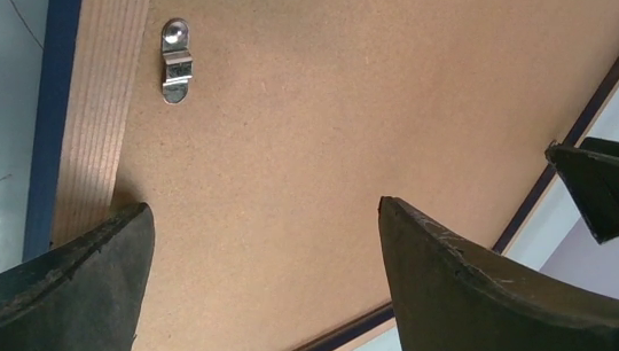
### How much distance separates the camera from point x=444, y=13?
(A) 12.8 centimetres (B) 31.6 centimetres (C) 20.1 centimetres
C

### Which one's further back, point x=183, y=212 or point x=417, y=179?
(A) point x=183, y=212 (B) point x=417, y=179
B

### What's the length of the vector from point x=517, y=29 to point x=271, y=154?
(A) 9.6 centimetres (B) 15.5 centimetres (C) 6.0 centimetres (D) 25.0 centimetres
B

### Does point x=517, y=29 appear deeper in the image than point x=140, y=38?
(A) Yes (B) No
A

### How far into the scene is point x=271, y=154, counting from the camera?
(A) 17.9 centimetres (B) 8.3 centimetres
A

